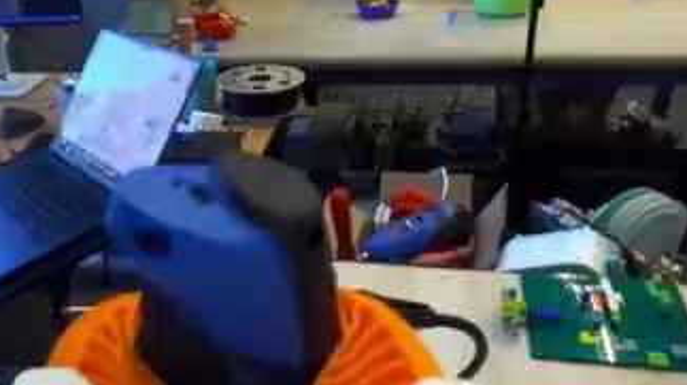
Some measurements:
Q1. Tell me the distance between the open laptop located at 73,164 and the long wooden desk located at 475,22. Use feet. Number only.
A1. 4.7

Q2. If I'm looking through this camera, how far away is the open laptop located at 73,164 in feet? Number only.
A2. 3.9

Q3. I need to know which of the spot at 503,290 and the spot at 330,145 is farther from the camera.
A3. spot at 330,145

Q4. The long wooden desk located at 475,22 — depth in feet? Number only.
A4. 7.5

